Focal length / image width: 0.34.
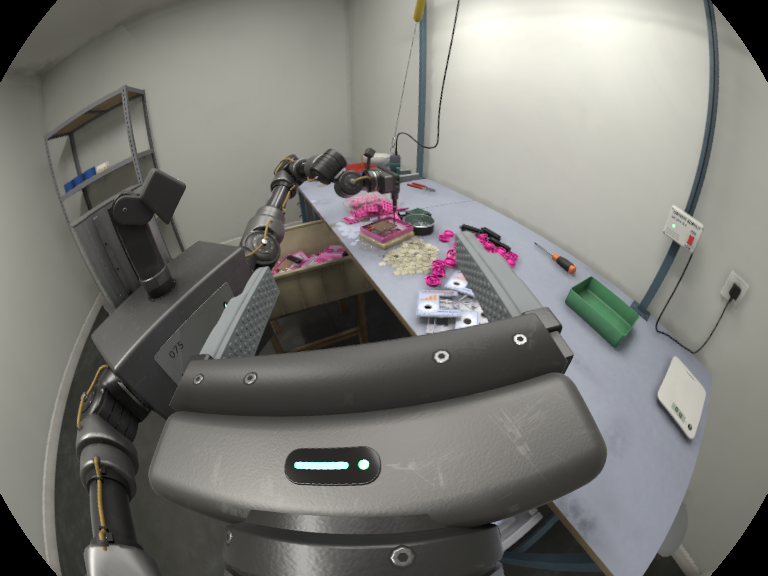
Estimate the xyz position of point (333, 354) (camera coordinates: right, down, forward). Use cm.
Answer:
(-1.3, 1.7, 6.6)

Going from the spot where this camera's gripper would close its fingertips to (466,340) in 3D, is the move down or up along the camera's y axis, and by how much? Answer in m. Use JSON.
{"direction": "down", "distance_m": 0.028}

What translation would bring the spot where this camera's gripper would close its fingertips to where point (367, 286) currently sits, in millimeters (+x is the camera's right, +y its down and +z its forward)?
(-57, 8, 965)

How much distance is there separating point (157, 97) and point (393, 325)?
271.6cm

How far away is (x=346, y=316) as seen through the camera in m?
1.63

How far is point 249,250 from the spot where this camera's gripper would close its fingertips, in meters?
0.50

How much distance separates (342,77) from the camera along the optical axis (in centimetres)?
189.0

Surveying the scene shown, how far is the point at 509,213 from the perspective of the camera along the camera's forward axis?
1053mm

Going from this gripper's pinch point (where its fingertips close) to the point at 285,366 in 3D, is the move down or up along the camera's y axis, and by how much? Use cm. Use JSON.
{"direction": "down", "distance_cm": 3.5}

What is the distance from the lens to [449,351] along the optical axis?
61 millimetres

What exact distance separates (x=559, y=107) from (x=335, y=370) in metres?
1.09

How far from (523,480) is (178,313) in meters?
0.49

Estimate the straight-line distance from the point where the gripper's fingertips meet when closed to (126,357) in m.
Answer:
0.41

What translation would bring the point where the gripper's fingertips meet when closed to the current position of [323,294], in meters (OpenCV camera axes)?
(-0.233, 0.041, 0.899)

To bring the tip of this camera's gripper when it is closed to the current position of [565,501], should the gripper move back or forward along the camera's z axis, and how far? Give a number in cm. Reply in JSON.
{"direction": "forward", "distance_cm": 8.6}

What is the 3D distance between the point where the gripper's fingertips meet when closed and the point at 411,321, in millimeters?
424

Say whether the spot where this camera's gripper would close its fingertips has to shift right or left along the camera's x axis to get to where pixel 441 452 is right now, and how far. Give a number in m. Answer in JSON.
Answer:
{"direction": "right", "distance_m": 0.023}

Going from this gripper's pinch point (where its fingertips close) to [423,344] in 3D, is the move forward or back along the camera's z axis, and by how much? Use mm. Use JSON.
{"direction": "back", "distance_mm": 88}

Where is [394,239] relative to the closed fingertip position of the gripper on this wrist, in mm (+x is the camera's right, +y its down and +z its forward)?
(46, -136, 656)

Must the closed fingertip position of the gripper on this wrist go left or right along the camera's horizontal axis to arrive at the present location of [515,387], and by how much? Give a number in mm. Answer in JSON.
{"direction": "right", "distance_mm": 41}
